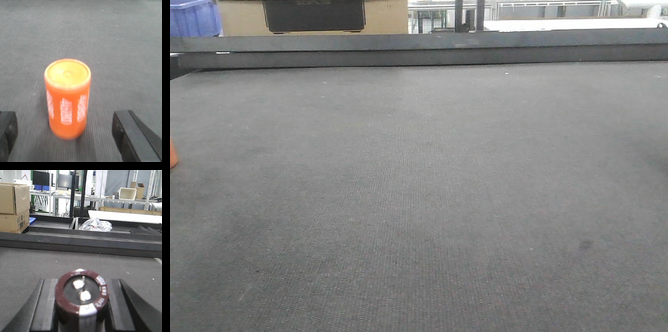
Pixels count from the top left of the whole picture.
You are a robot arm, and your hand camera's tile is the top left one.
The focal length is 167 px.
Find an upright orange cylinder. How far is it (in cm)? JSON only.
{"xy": [67, 98], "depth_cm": 14.7}
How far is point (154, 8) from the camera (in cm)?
54.6
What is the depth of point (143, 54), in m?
0.33
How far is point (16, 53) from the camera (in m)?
0.32
